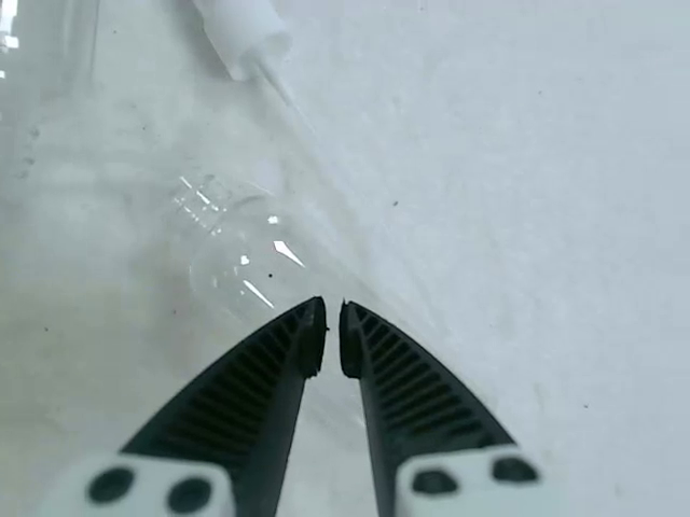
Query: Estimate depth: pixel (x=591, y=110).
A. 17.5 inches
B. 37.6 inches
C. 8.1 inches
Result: C.
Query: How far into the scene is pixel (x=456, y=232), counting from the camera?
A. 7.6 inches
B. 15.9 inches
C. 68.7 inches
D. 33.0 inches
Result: A.
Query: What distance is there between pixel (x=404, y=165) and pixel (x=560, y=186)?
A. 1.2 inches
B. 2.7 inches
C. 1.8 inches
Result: B.
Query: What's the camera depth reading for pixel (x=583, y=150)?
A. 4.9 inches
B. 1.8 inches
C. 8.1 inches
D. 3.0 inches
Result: C.
